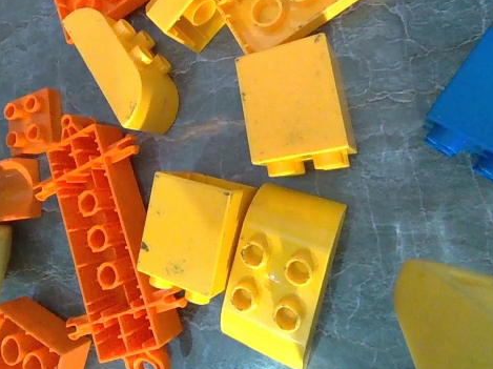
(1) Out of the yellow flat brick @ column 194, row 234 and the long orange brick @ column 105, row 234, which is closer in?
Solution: The yellow flat brick.
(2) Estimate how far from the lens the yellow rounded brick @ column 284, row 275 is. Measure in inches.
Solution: 5.5 in.
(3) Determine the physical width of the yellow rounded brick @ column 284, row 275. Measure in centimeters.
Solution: 3.3 cm.
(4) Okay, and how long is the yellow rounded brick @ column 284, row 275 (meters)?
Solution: 0.059 m.
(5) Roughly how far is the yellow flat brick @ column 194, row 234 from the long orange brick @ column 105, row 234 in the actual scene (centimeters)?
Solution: 4.8 cm.
